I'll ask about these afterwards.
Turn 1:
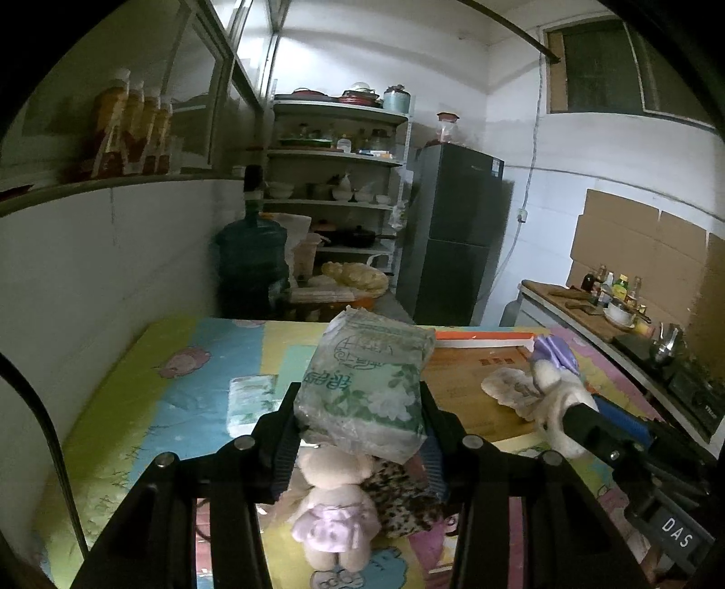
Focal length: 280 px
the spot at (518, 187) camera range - 1805 mm
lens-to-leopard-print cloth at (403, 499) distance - 195 mm
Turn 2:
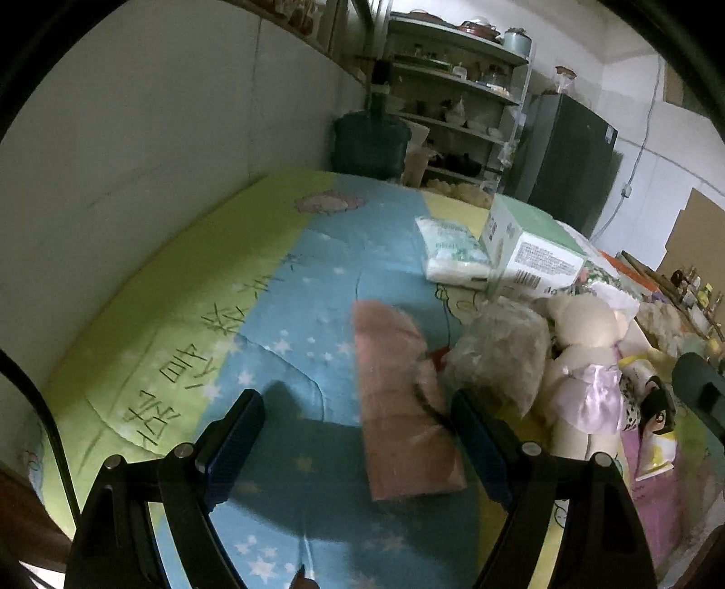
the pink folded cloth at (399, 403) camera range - 108 mm
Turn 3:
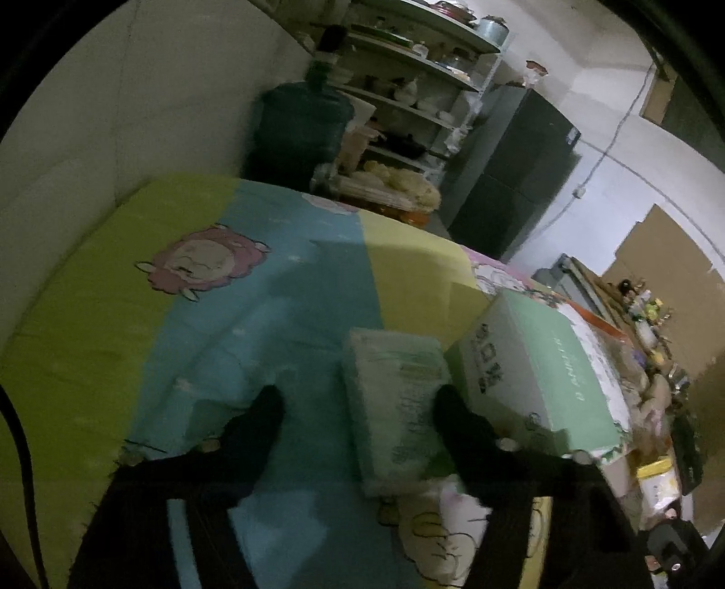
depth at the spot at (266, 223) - 210 mm
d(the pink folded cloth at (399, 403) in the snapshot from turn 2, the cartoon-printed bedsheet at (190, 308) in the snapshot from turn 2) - 138 mm
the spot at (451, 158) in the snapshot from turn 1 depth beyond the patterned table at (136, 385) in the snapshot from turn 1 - 1346 mm
